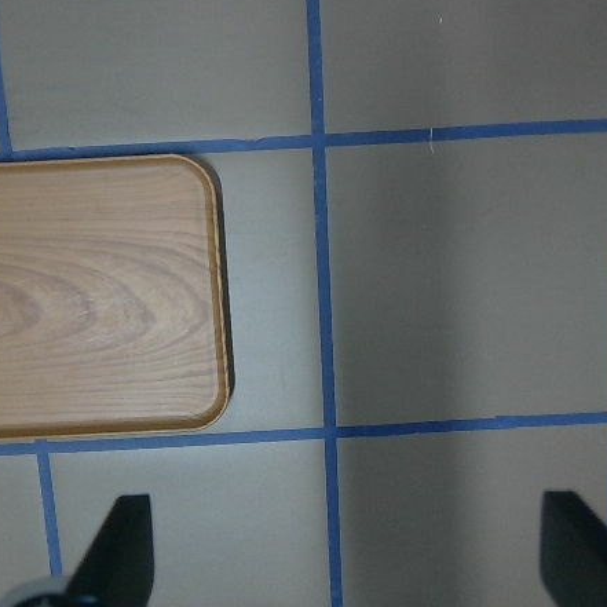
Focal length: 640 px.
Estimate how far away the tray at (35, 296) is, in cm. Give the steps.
Actual span ≈ 22.7 cm
Edges: (29, 162), (43, 437)
Apparent span = sqrt((43 - 29)^2 + (437 - 162)^2) = 275 px
Depth = focal length * actual span / apparent span = 640 * 22.7 / 275 = 52.8 cm
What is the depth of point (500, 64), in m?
0.487
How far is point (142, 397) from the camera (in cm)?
52.8
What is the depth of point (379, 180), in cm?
50.1
